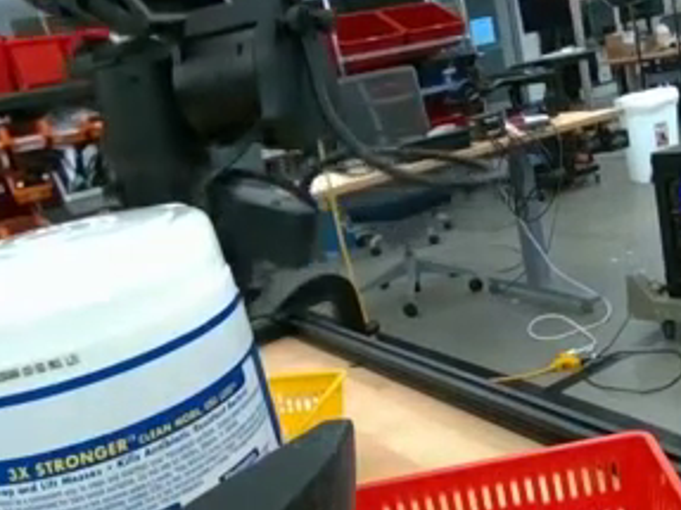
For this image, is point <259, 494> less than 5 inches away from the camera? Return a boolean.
true
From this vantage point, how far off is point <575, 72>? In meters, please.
4.182 meters
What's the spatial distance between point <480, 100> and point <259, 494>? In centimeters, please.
329.9 centimeters
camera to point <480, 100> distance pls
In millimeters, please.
3250 millimeters
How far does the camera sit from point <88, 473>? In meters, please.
0.187 meters
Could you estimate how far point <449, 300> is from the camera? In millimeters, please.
3245 millimeters
